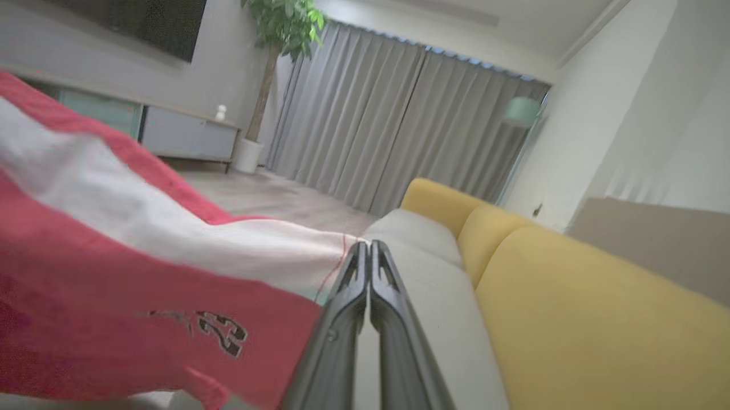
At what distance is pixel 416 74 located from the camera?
10.518 feet

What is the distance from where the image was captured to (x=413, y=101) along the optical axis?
3.26 meters

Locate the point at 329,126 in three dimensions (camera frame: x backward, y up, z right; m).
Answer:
(-3.541, 1.286, -0.457)

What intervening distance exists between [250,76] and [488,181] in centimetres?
284.8

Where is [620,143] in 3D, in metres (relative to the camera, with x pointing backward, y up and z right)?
(-1.268, 0.396, 1.188)

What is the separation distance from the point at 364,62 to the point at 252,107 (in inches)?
55.46

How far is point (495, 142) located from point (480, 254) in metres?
2.19

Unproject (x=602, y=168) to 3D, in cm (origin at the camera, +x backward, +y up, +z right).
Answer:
(-130.1, 28.1, 112.4)

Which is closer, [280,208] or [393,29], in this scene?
[280,208]

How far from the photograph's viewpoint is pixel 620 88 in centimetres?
139.4

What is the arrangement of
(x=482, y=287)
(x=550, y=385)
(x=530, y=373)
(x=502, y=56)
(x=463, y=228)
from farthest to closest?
(x=502, y=56)
(x=463, y=228)
(x=482, y=287)
(x=530, y=373)
(x=550, y=385)

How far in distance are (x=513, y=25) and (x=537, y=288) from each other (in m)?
3.01

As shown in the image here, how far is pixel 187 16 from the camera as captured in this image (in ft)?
6.72

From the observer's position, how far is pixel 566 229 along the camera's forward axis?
138.4 cm

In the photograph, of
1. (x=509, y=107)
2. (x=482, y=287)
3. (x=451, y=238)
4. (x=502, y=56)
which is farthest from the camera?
(x=502, y=56)

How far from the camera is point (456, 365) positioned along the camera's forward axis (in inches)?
22.58

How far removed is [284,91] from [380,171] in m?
1.61

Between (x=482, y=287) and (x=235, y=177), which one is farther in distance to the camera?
(x=235, y=177)

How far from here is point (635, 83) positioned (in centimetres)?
127.0

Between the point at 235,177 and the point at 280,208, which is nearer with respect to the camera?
the point at 280,208

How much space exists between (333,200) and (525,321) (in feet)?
9.76

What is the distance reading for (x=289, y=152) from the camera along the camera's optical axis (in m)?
3.71

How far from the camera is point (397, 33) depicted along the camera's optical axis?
3148 millimetres
